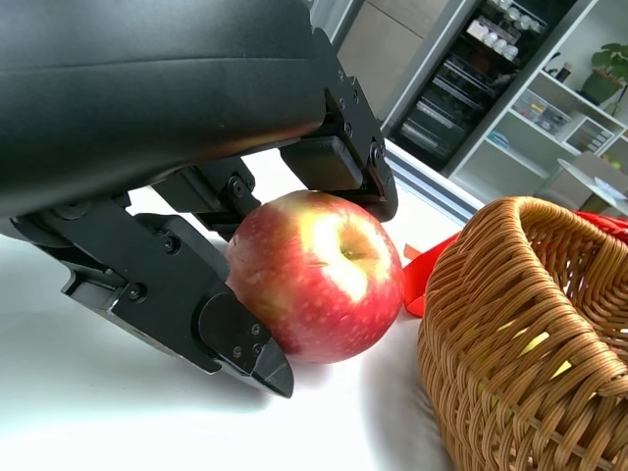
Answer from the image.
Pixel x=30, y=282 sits 14 cm from the camera.
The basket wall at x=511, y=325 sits 14 cm from the camera.
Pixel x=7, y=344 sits 12 cm from the camera.
